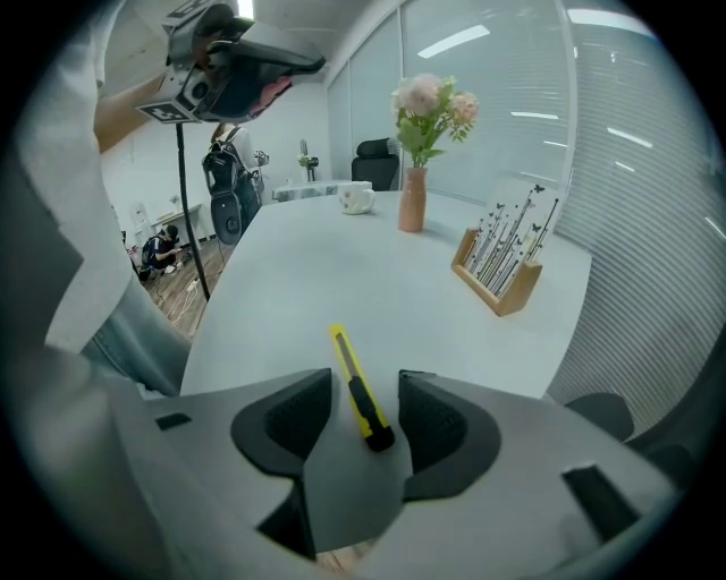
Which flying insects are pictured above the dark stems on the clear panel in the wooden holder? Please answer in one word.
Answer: Butterflies
Would you say the spot at pixel column 315, row 131 lies more than 1000 millimeters from where the camera is?
Answer: Yep.
Give an estimate of the distance between the spot at pixel column 362, row 237 and the spot at pixel column 349, row 235. Give it in millimetres. Digits only.
Answer: 29
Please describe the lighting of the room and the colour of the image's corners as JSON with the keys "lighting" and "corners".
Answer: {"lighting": "bright", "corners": "black"}
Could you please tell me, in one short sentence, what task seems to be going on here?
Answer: A gripper seems to be about to pick up, or has just put down, a yellow and black utility knife on a white table.
The yellow utility knife at column 357, row 391 is how far from the camera? Give it in millimetres. Digits only.
Answer: 100
How far apart are the spot at pixel column 315, row 131 and the yellow utility knife at column 357, row 391 in real space, point to point? Give it in millimetres. Digits only.
Answer: 3707
